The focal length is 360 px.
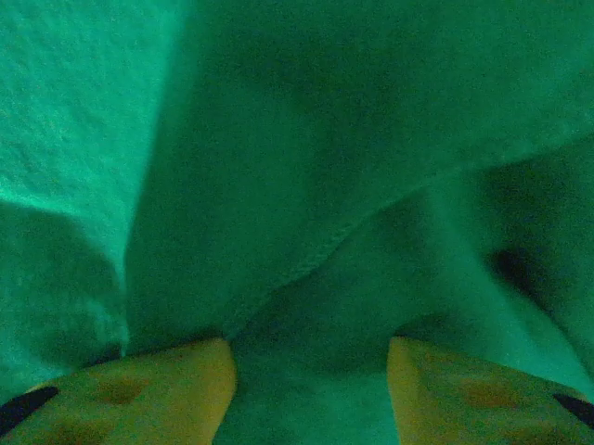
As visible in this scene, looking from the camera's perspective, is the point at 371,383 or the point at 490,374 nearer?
the point at 490,374

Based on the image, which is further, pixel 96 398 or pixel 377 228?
pixel 377 228

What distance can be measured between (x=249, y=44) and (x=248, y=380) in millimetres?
78

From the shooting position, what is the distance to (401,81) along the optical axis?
0.076 metres

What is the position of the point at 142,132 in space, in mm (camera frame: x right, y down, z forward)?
(-33, -19, 76)

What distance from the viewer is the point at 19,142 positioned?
0.070 meters

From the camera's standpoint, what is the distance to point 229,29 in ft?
0.236

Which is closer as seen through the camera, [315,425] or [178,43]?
[178,43]

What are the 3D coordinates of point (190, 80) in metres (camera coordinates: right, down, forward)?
(-0.022, -0.029, 0.075)

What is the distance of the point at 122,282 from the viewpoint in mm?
80

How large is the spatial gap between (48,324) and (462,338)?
96 millimetres

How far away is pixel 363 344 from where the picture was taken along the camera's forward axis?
0.092 meters

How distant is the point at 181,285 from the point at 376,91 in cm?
6.0

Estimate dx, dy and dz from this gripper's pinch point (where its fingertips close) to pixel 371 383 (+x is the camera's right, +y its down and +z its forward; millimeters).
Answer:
(19, 9, 3)

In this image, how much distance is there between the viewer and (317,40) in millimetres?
73

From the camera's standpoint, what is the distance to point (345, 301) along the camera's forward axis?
0.089 metres

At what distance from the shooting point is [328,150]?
0.263 feet

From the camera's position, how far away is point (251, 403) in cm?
9.1

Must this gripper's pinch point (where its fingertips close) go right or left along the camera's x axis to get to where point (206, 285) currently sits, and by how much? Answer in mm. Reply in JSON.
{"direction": "left", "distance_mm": 21}

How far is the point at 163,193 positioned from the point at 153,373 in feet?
0.120

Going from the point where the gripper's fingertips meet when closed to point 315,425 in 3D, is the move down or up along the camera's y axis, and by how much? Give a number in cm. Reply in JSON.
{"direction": "down", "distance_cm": 1.9}

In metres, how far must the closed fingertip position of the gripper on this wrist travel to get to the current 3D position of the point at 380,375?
0.022

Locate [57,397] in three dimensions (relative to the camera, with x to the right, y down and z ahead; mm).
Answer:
(-41, 30, 61)

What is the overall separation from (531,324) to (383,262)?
1.73 inches

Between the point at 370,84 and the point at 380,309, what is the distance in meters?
0.053
